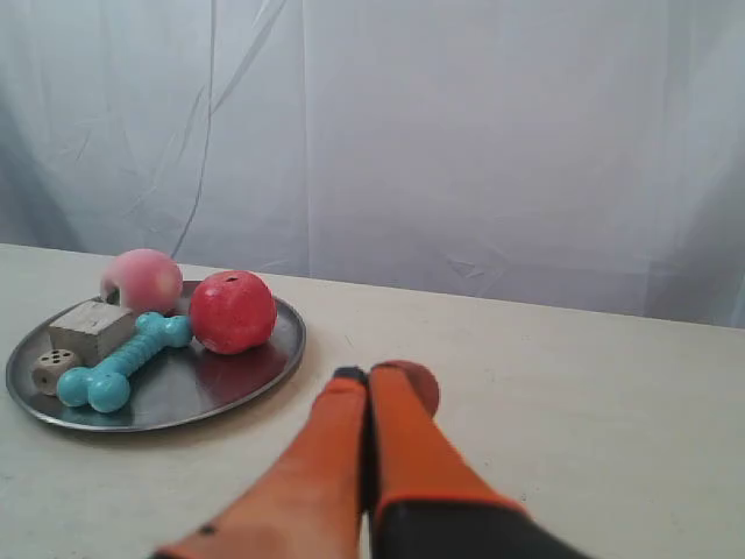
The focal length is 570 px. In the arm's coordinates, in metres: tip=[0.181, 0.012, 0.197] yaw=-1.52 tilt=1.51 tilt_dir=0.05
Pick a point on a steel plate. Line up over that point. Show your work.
Steel plate: at (239, 390)
Spot straight below the gripper: below the picture
Gap right in the picture ≈ -0.100 m
Gap up in the picture ≈ 0.312 m
Picture right, in the arm's axes = (cos(yaw), sin(yaw)) = (cos(-1.52), sin(-1.52)) = (0.051, -0.999)
Picture up, in the arm's axes = (-sin(yaw), cos(yaw)) = (0.999, 0.051)
Move = gap right × picture right + gap up × picture up = -0.100 × (0.051, -0.999) + 0.312 × (0.999, 0.051) = (0.307, 0.116) m
New position = tip + move = (0.181, 0.012) + (0.307, 0.116) = (0.488, 0.128) m
Length of the move = √(0.307² + 0.116²) = 0.328 m
Already lined up (within 0.02 m)? 0.328 ≥ 0.02, so no
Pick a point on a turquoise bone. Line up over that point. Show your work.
Turquoise bone: at (122, 362)
Spot straight below the gripper: below the picture
Gap right in the picture ≈ -0.198 m
Gap up in the picture ≈ 0.317 m
Picture right, in the arm's axes = (cos(yaw), sin(yaw)) = (cos(-1.52), sin(-1.52)) = (0.051, -0.999)
Picture up, in the arm's axes = (-sin(yaw), cos(yaw)) = (0.999, 0.051)
Move = gap right × picture right + gap up × picture up = -0.198 × (0.051, -0.999) + 0.317 × (0.999, 0.051) = (0.307, 0.214) m
New position = tip + move = (0.181, 0.012) + (0.307, 0.214) = (0.488, 0.226) m
Length of the move = √(0.307² + 0.214²) = 0.374 m
Already lined up (within 0.02 m)? 0.374 ≥ 0.02, so no
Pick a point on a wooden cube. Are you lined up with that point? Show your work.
Wooden cube: at (92, 330)
Spot straight below the gripper: below the picture
Gap right in the picture ≈ -0.225 m
Gap up in the picture ≈ 0.331 m
Picture right, in the arm's axes = (cos(yaw), sin(yaw)) = (cos(-1.52), sin(-1.52)) = (0.051, -0.999)
Picture up, in the arm's axes = (-sin(yaw), cos(yaw)) = (0.999, 0.051)
Move = gap right × picture right + gap up × picture up = -0.225 × (0.051, -0.999) + 0.331 × (0.999, 0.051) = (0.319, 0.242) m
New position = tip + move = (0.181, 0.012) + (0.319, 0.242) = (0.500, 0.254) m
Length of the move = √(0.319² + 0.242²) = 0.400 m
Lined up (within 0.02 m)? 0.400 ≥ 0.02, so no
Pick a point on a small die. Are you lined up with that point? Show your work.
Small die: at (47, 370)
Spot straight below the gripper: below the picture
Gap right in the picture ≈ -0.251 m
Gap up in the picture ≈ 0.299 m
Picture right, in the arm's axes = (cos(yaw), sin(yaw)) = (cos(-1.52), sin(-1.52)) = (0.051, -0.999)
Picture up, in the arm's axes = (-sin(yaw), cos(yaw)) = (0.999, 0.051)
Move = gap right × picture right + gap up × picture up = -0.251 × (0.051, -0.999) + 0.299 × (0.999, 0.051) = (0.286, 0.266) m
New position = tip + move = (0.181, 0.012) + (0.286, 0.266) = (0.467, 0.278) m
Length of the move = √(0.286² + 0.266²) = 0.391 m
Lined up (within 0.02 m)? 0.391 ≥ 0.02, so no
